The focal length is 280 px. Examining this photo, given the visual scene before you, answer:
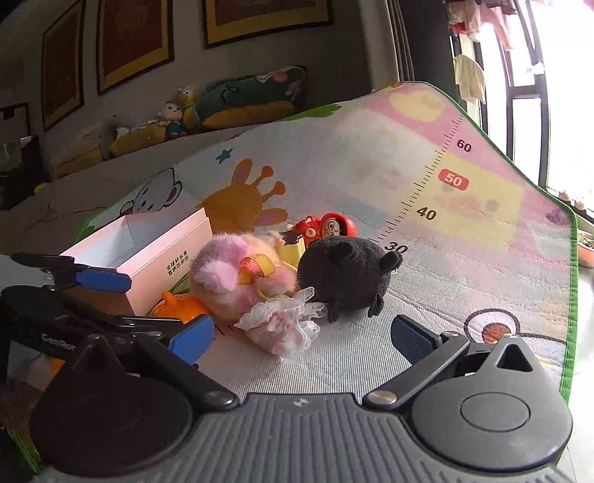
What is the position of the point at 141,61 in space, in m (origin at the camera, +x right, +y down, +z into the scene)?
(-0.933, -1.119, 1.137)

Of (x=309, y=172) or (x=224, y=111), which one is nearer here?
(x=309, y=172)

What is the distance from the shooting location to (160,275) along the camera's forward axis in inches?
11.60

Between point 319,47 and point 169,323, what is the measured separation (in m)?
1.32

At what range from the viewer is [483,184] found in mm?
373

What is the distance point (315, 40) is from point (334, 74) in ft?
0.67

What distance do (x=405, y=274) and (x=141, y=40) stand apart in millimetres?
1831

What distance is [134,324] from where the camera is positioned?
5.66 inches

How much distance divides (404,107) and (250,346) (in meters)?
0.49

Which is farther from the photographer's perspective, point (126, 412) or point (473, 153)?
point (473, 153)

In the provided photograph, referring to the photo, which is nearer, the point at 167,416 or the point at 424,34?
the point at 167,416

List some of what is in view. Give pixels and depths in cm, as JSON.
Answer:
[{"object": "frilly pink dress", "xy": [282, 327], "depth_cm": 19.8}]

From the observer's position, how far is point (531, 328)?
182mm

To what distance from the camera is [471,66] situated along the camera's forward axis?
35.39 inches

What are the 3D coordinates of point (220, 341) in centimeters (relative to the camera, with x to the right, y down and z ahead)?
(-7.2, 8.0, 23.4)

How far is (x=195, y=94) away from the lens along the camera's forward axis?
3.946 ft

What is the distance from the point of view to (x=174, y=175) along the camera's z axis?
643 millimetres

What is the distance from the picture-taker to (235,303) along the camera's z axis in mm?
210
